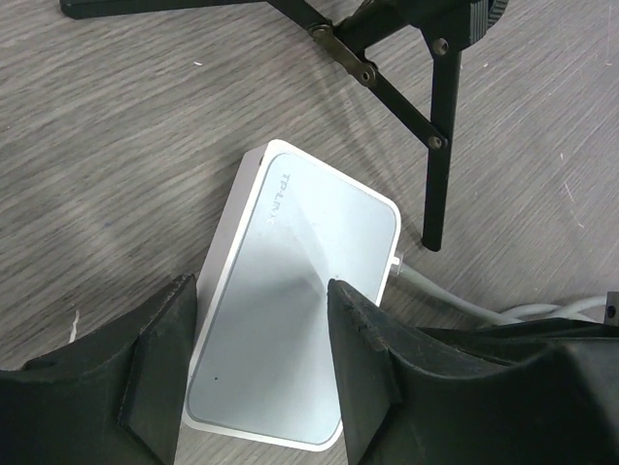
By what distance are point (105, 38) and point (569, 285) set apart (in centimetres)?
31.1

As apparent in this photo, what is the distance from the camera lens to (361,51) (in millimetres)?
178

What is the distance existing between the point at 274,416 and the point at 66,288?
3.30 inches

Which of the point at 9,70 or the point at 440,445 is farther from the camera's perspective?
the point at 9,70

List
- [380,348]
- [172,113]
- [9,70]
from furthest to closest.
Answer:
[172,113], [9,70], [380,348]

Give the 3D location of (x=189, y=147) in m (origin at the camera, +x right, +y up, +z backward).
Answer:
(-0.046, 0.032, -0.155)

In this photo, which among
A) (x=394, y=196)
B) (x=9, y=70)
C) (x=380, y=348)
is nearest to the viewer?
(x=380, y=348)

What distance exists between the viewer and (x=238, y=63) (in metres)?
0.166

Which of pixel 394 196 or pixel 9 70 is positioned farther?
pixel 394 196

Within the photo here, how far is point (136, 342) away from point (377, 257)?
110mm

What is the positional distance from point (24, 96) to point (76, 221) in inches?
1.67

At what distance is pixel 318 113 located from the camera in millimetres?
187

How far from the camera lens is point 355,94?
199mm

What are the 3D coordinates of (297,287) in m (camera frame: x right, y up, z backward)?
(-0.005, -0.020, -0.152)

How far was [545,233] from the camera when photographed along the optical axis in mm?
284

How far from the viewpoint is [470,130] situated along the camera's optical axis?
0.801 ft

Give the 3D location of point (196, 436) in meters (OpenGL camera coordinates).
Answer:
(-0.043, -0.078, -0.155)

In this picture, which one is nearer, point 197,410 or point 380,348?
point 380,348

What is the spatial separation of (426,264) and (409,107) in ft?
0.277

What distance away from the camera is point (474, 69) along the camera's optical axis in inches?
9.71

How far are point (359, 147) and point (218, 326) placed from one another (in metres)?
0.109

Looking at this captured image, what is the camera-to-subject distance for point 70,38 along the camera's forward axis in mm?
133

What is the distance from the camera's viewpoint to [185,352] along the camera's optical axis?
0.118 m
